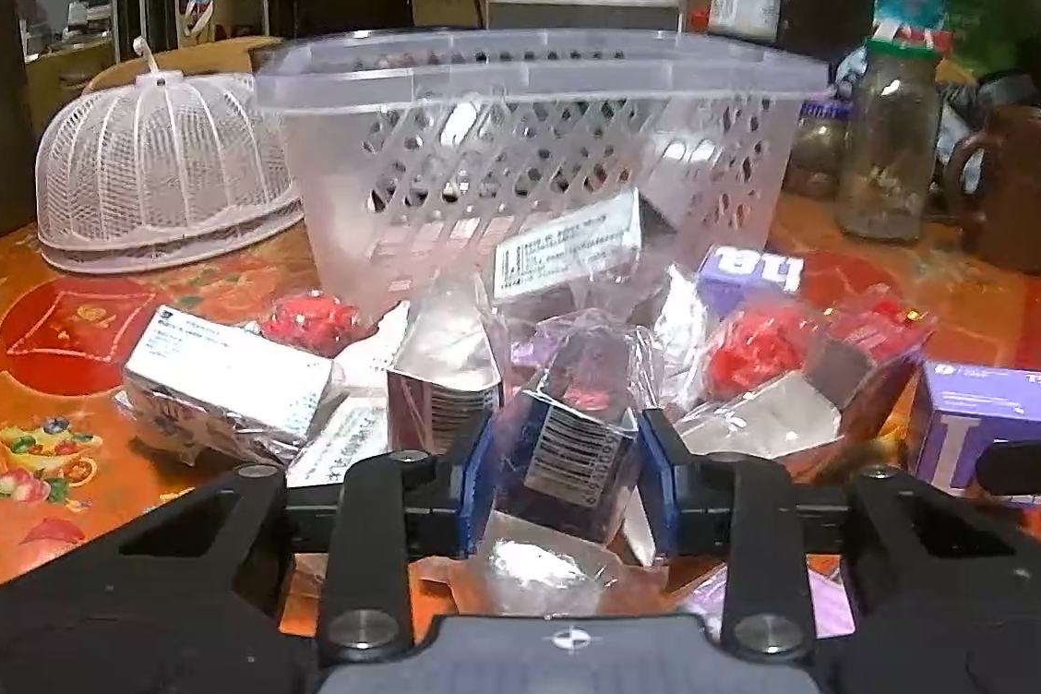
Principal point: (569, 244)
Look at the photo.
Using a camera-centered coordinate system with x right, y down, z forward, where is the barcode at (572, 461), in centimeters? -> (0.1, 3.8, 13.2)
